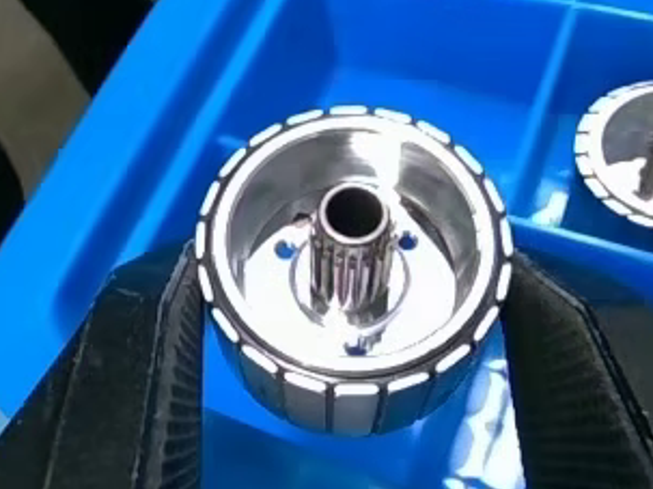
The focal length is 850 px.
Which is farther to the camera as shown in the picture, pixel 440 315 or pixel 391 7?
pixel 391 7

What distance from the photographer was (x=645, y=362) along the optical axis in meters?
0.07

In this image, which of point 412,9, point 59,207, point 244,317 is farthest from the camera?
point 412,9

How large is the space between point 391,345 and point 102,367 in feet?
0.11

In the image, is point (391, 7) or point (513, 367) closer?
point (513, 367)

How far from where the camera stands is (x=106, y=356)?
7.3 cm

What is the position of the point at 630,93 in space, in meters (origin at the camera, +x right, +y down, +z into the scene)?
(0.057, -0.029, 0.164)

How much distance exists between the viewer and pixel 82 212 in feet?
0.44

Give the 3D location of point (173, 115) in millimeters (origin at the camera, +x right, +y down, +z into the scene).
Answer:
(-27, -23, 147)

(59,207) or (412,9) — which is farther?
(412,9)

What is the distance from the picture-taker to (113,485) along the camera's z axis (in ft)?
0.20

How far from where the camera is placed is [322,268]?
0.09 meters

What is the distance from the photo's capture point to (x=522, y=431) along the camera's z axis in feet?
0.31

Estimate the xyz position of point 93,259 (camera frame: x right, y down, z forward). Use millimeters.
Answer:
(-38, 2, 135)

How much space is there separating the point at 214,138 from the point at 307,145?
0.06 metres

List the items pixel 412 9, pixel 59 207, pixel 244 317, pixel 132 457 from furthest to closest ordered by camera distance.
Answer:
pixel 412 9, pixel 59 207, pixel 244 317, pixel 132 457

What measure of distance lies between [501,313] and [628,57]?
91mm

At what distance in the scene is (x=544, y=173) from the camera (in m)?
0.18

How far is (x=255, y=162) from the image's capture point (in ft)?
0.32

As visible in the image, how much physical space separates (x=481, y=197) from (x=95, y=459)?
5.2cm

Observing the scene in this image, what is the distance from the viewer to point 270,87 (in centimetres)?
16.9

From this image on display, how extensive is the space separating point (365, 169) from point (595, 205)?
0.238ft

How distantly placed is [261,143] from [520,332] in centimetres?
3.5
